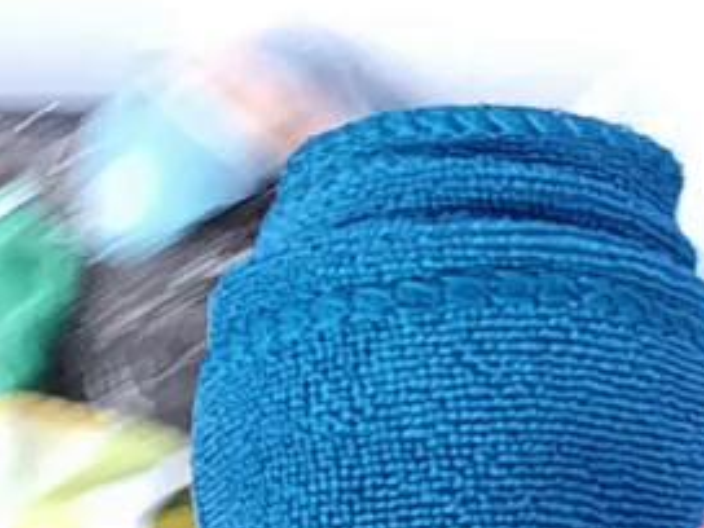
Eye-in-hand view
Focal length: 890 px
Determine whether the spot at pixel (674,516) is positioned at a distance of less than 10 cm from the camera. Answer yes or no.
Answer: Yes
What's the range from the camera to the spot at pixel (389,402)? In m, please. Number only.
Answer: 0.079
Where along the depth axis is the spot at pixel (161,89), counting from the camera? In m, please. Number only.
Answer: 0.498
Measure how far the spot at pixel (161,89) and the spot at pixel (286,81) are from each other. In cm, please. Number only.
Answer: 8.3
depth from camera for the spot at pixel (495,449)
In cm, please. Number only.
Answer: 7.7
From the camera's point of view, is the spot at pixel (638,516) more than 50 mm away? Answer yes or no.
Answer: Yes
